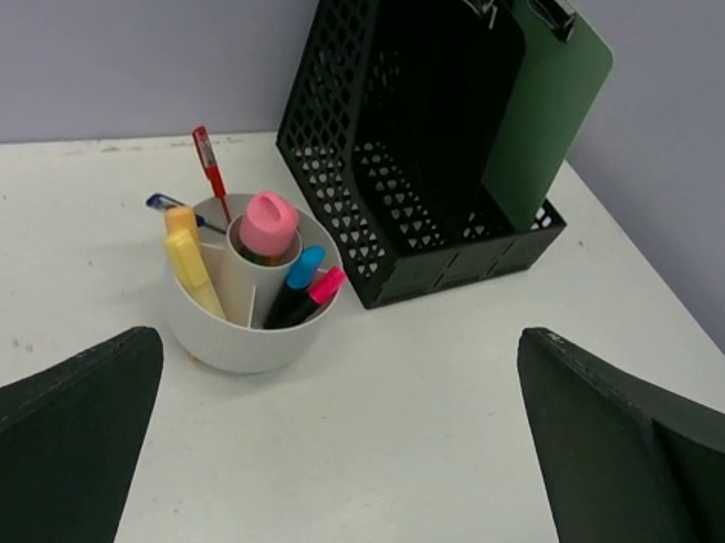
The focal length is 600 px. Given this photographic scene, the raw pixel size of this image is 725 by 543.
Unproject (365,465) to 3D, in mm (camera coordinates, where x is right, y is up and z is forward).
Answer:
(2, -171, 522)

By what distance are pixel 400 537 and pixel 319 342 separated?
0.630 ft

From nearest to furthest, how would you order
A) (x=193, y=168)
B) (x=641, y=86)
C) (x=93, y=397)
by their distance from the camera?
1. (x=93, y=397)
2. (x=193, y=168)
3. (x=641, y=86)

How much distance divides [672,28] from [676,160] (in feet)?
0.610

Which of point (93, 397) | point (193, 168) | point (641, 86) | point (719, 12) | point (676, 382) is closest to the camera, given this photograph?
point (93, 397)

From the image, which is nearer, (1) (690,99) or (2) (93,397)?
(2) (93,397)

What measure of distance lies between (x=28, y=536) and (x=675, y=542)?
0.093 metres

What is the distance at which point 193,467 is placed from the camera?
471mm

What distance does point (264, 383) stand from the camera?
53.8 cm

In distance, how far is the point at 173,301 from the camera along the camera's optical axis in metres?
0.478

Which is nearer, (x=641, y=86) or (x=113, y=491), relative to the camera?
(x=113, y=491)

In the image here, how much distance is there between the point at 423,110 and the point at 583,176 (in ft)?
1.546

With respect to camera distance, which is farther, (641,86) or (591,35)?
(641,86)

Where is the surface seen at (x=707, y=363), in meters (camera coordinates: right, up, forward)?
(0.448, -0.120, 0.770)

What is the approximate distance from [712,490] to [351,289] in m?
0.574

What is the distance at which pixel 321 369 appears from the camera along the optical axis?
1.857 feet

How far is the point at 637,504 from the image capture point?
0.086m

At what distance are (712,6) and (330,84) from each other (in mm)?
553

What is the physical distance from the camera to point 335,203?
0.656 meters

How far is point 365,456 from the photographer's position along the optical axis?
20.77 inches

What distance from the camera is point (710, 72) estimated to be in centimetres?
80.0

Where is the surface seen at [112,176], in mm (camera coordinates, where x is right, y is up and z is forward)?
(-262, 100, 620)

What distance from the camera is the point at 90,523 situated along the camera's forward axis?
11.1 cm
